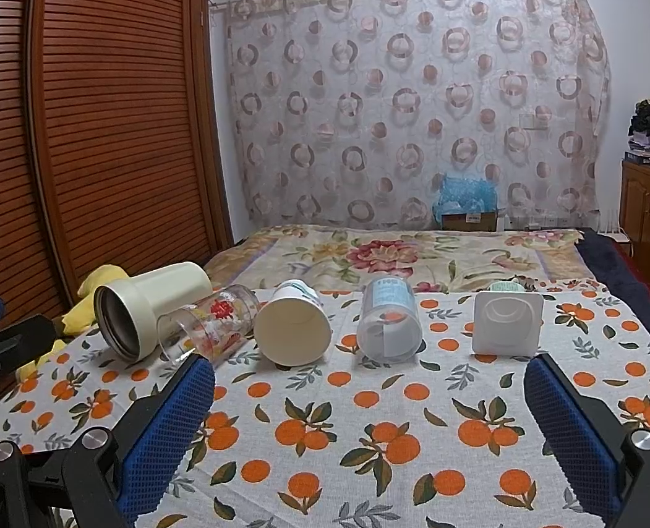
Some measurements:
- the spot at (x=350, y=89)/the spot at (x=115, y=97) closer to camera: The spot at (x=115, y=97).
- more remote of the spot at (x=554, y=43) and the spot at (x=150, y=415): The spot at (x=554, y=43).
- Euclidean the spot at (x=350, y=89)–the spot at (x=115, y=97): 144.3 cm.
